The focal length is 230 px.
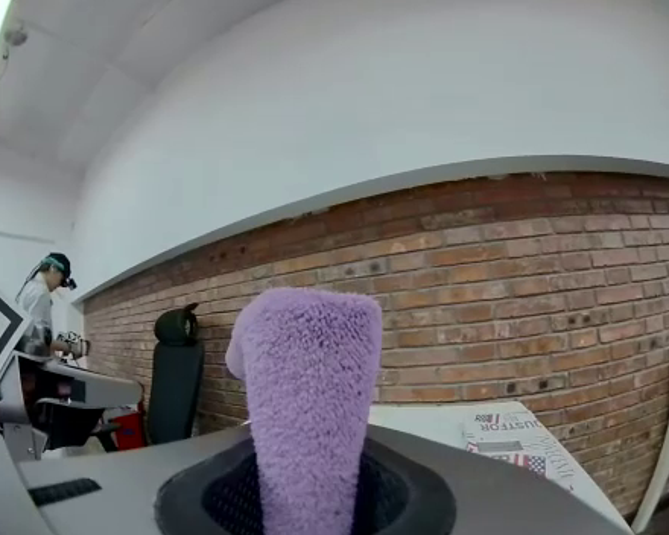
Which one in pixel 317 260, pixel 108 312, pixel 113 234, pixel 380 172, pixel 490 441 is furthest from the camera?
pixel 108 312

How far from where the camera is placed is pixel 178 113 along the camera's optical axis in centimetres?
108.7

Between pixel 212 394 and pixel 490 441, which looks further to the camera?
pixel 212 394

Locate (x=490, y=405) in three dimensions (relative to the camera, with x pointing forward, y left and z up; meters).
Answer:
(0.540, -0.474, -0.385)

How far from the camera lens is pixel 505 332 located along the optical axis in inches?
23.19

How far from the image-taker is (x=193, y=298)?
101.2 centimetres

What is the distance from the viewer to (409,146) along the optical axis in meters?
0.638

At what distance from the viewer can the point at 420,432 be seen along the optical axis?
46.4cm

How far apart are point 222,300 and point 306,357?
101.6 cm

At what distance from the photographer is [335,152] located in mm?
710

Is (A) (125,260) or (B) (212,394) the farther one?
(A) (125,260)

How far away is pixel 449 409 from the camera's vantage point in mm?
563

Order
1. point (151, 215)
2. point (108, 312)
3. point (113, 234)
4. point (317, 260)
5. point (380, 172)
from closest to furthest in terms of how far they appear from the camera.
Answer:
point (380, 172) < point (317, 260) < point (151, 215) < point (113, 234) < point (108, 312)

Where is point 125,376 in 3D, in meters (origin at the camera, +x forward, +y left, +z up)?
(1.181, 1.560, -0.764)

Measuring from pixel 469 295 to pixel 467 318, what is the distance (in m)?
0.068

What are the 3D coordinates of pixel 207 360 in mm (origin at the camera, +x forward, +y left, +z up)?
(917, 596, -429)

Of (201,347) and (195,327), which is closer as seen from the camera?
(201,347)

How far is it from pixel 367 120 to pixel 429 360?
30.37 inches

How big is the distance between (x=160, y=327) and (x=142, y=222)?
0.653 metres

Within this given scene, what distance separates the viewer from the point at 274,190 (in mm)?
763

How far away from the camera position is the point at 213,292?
969 millimetres

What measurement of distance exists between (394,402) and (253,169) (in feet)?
3.118

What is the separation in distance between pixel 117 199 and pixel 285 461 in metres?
2.015
